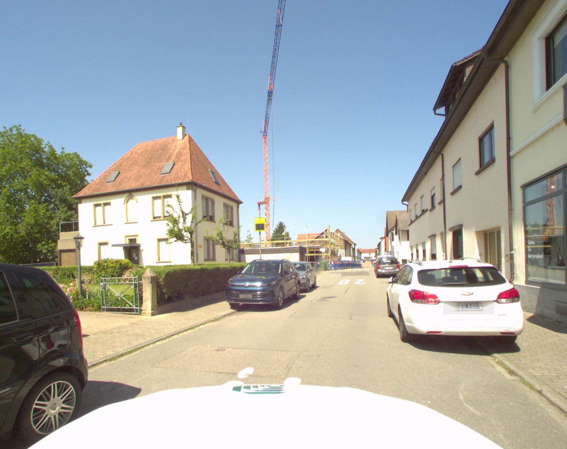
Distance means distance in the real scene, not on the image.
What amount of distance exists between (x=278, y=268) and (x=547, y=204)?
7.87 metres

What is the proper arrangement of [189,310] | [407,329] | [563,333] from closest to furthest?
1. [407,329]
2. [563,333]
3. [189,310]

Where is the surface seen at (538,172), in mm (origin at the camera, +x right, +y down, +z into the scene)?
(5927, -1152, 8375)

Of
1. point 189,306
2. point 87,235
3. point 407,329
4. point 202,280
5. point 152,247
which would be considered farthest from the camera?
point 87,235

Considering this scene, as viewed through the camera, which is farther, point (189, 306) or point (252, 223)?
point (252, 223)

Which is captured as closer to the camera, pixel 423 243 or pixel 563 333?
pixel 563 333

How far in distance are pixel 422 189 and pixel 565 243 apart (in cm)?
1909

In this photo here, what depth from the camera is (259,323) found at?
8.03m

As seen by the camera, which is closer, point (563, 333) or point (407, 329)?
point (407, 329)

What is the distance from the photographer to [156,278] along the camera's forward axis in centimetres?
905

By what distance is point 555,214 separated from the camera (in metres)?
9.26

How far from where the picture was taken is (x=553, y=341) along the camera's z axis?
5.84m

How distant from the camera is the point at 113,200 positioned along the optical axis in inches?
1064

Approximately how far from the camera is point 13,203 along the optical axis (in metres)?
37.3

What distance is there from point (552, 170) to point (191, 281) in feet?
33.1

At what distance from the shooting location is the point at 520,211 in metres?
9.33

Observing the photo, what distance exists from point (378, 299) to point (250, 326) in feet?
21.4

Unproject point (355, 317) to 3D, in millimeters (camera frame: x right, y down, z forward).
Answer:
(1874, 2474, 8592)

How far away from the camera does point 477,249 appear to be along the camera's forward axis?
13.0 m

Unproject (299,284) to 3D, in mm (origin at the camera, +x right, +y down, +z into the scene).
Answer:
(600, 2562, 13658)

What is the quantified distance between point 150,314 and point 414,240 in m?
27.2

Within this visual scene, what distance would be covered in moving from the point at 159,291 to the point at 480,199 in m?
11.6

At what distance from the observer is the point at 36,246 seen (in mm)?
36167
